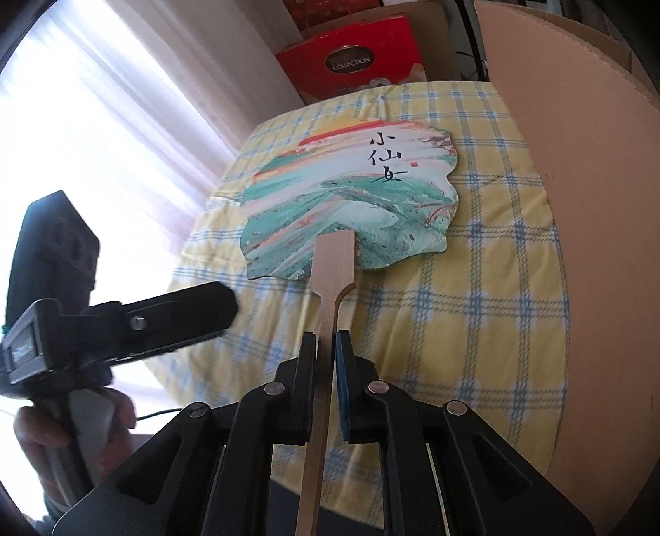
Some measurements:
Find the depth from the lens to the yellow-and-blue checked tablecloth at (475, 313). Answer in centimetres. Around 11.6 centimetres.
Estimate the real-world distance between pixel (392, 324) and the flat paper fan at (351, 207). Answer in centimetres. Straight line: 8.8 centimetres.
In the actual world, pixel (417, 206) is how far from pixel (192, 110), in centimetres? approx 38.2 centimetres
